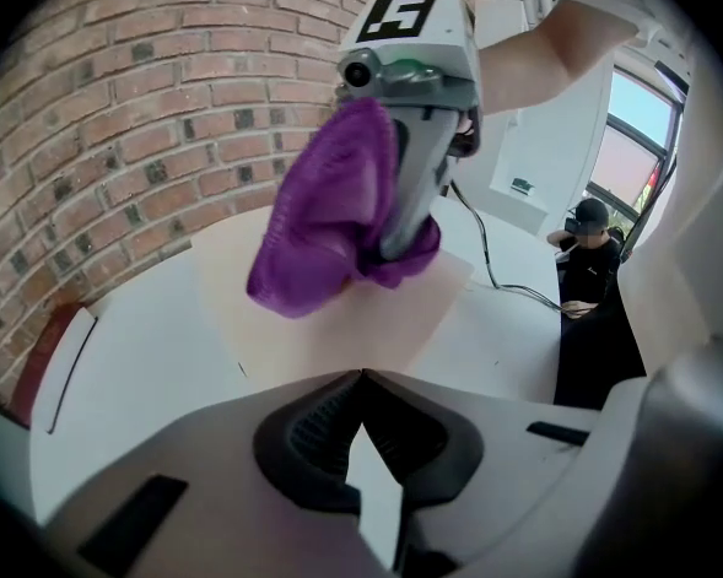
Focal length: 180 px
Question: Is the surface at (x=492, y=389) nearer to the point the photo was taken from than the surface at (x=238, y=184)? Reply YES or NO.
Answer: YES

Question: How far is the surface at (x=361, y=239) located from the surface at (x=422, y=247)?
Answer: 5.0 cm

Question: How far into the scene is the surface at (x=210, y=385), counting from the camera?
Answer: 14.7 cm

